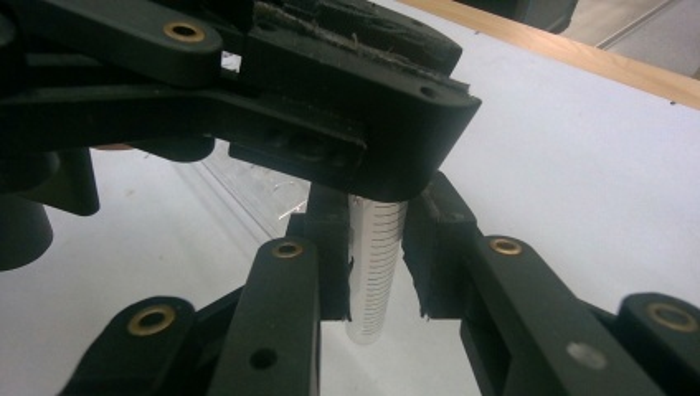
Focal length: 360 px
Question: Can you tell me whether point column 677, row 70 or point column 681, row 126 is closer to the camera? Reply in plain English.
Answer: Point column 681, row 126.

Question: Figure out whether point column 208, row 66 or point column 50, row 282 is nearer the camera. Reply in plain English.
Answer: Point column 208, row 66, I think.

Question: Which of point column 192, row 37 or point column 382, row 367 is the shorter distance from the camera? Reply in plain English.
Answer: Looks like point column 192, row 37.

